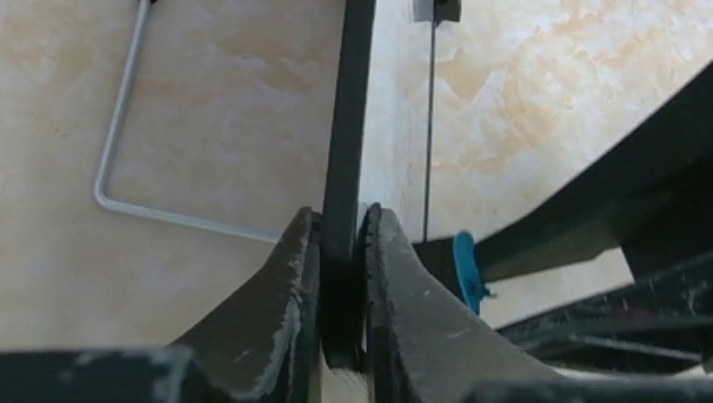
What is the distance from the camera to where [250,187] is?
32.4 centimetres

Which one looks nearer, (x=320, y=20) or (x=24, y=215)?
(x=24, y=215)

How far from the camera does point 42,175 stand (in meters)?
0.284

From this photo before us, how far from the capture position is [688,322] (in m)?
0.192

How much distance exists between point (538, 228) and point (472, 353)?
0.501ft

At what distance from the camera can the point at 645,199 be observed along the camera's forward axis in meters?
0.213

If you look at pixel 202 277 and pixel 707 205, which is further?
pixel 202 277

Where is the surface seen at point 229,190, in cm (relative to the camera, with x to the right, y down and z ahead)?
(-5.7, -0.5, 31.9)

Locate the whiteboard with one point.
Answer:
[397,119]

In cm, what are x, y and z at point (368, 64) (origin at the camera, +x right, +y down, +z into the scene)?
(0.2, -2.4, 12.5)

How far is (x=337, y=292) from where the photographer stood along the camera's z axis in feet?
0.402

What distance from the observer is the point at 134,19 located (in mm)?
323

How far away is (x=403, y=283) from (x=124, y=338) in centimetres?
20.6

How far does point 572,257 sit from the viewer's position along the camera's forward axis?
23.9 cm

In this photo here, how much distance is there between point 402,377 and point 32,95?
26.6 cm

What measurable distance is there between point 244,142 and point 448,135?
0.117m

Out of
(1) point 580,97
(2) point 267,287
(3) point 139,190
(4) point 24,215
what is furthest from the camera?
(1) point 580,97

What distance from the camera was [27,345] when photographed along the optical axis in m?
0.265
